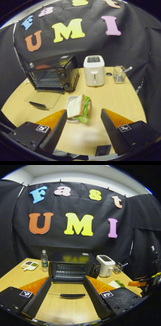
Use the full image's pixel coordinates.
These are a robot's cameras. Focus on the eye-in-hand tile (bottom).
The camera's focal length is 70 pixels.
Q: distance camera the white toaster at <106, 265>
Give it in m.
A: Depth: 0.487 metres.
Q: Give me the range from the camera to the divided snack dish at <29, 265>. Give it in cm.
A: The camera is 49.5 centimetres from the divided snack dish at <29, 265>.
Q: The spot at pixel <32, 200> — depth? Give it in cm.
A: Roughly 55.2 centimetres from the viewpoint.
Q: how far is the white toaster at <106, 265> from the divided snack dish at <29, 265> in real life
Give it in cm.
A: Looks like 63.8 centimetres.
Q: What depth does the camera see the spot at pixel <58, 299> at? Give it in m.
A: It's roughly 0.264 metres from the lens.
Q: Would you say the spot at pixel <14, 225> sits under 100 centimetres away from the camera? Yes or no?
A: Yes.
